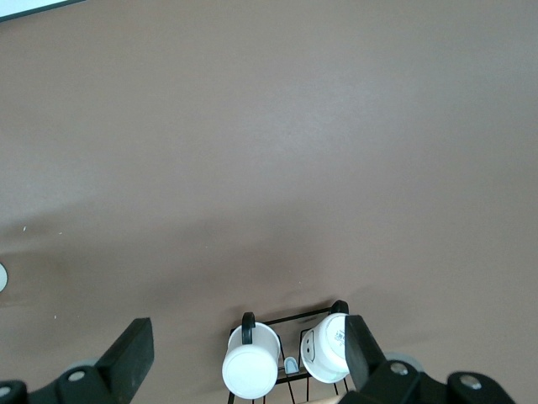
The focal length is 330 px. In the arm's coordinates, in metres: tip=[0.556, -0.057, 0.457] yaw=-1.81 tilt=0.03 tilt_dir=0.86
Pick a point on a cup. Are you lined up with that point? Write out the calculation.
Cup: at (250, 361)
Spot straight below the gripper: (268, 211)
Error right in the image ≈ -0.025 m
Error up in the image ≈ -0.205 m
Image right, in the arm's axes = (cos(yaw), sin(yaw)) = (cos(-1.81), sin(-1.81)) = (-0.237, -0.972)
Image up, in the arm's axes = (-sin(yaw), cos(yaw)) = (0.972, -0.237)
Move = error right · image right + error up · image up = -0.025 · (-0.237, -0.972) + (-0.205) · (0.972, -0.237) = (-0.193, 0.073) m
Target = tip + move = (0.556, -0.057) + (-0.193, 0.073) = (0.363, 0.016) m
Length of the move = √((-0.193)² + 0.073²) = 0.206 m
Lined up (within 0.02 m)? 0.206 ≥ 0.02, so no
